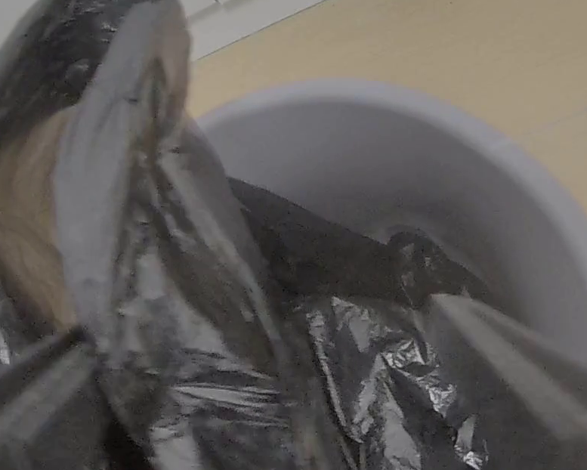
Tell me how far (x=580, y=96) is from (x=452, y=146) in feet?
0.95

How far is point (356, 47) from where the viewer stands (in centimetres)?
41.1

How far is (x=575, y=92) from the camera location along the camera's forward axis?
309 millimetres

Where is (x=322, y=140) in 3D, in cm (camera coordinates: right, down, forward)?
(1.3, -4.2, 17.3)

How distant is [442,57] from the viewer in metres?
0.37

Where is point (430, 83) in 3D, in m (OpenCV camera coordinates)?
(0.146, -0.150, 0.372)

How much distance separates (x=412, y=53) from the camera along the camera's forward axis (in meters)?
0.38

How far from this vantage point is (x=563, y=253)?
0.11 m

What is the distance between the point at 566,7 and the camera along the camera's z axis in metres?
0.31

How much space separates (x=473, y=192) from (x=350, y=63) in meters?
0.32

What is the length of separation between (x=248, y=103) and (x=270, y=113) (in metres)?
0.01

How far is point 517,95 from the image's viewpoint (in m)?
0.33

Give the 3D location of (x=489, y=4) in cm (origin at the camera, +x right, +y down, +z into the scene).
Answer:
(22.2, -23.7, 34.9)

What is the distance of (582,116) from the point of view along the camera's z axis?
0.30 meters

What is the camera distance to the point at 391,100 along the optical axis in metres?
0.14
